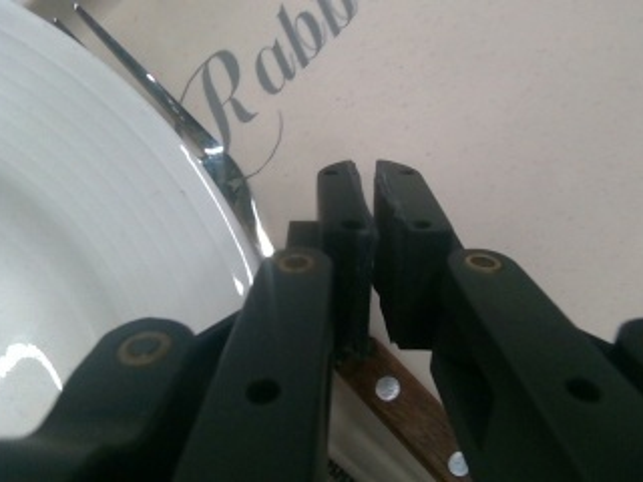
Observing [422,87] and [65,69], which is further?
[422,87]

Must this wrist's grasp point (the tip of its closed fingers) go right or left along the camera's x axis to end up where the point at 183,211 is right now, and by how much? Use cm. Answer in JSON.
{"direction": "left", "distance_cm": 3.6}

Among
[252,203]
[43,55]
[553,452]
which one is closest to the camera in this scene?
[553,452]

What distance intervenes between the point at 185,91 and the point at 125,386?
0.089m

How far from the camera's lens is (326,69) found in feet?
0.409

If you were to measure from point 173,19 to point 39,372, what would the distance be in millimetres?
99

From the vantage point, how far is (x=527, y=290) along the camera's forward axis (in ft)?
0.229

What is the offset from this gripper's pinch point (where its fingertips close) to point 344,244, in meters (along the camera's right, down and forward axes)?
(-0.004, 0.005, -0.025)

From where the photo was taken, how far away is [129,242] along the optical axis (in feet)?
0.298

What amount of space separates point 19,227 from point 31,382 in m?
0.038

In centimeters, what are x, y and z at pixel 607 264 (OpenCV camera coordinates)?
(8.5, 0.7, 12.6)

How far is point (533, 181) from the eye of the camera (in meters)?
0.126

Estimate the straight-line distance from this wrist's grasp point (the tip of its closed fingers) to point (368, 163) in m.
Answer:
0.024

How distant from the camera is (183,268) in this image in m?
0.090

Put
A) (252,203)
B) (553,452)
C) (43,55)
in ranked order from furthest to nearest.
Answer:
(252,203)
(43,55)
(553,452)

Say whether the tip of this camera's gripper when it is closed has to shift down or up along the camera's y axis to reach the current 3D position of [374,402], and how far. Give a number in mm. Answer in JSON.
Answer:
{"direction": "down", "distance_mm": 45}

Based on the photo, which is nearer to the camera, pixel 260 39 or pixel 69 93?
pixel 69 93

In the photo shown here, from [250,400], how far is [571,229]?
0.369ft

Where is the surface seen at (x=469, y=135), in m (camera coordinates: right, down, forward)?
(0.043, -0.031, 0.126)

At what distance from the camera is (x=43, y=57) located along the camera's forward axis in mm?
89

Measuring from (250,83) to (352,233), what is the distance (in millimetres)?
65

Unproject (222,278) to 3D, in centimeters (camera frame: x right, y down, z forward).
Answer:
(-2.0, 0.7, 8.9)

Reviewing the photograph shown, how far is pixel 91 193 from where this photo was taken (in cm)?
9.1

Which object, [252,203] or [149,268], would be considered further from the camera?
[252,203]

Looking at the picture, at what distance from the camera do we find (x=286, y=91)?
0.405ft

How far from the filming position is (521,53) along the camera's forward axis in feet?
0.423
